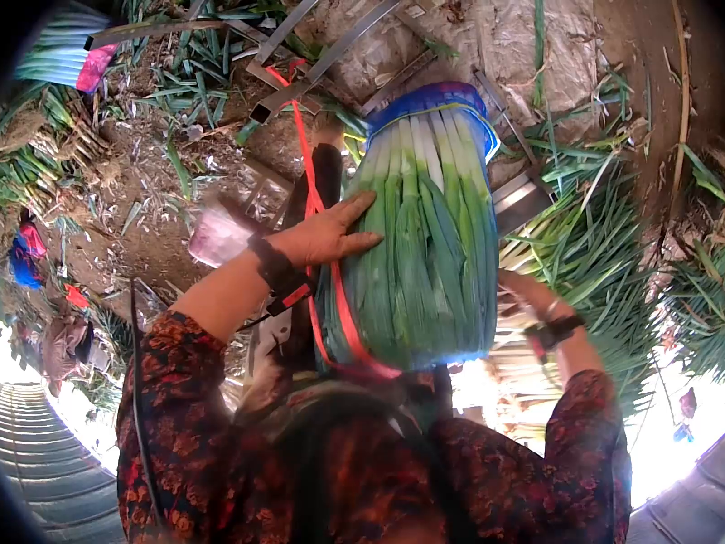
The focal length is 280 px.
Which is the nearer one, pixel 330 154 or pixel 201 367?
pixel 201 367

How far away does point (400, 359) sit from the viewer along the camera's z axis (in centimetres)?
31.3

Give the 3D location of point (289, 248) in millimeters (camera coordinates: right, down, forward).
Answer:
(-86, -28, 319)

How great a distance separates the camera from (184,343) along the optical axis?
23.1cm

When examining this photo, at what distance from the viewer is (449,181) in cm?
40.0

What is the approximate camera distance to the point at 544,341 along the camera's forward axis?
366mm

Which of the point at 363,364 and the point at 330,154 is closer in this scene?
the point at 363,364

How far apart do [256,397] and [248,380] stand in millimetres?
48

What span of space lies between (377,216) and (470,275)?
15.3 centimetres

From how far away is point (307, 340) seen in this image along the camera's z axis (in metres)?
0.43

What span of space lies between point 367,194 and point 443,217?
0.12 meters

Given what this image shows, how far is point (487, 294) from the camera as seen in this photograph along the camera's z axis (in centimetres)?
34.8

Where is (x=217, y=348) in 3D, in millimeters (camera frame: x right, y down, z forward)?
(-155, 80, 260)

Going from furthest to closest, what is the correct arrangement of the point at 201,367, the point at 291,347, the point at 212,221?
the point at 212,221 > the point at 291,347 > the point at 201,367

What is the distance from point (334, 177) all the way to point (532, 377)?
1250 millimetres

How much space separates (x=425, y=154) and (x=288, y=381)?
0.45 metres

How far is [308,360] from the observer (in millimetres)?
419

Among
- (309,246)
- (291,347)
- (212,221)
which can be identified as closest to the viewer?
(309,246)

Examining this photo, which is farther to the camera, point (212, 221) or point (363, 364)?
point (212, 221)

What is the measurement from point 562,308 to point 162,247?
143.3cm

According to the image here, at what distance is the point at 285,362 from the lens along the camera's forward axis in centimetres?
41.4

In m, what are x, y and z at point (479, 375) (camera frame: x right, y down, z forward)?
(0.609, 0.547, 1.308)

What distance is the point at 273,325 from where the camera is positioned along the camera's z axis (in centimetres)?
42.8
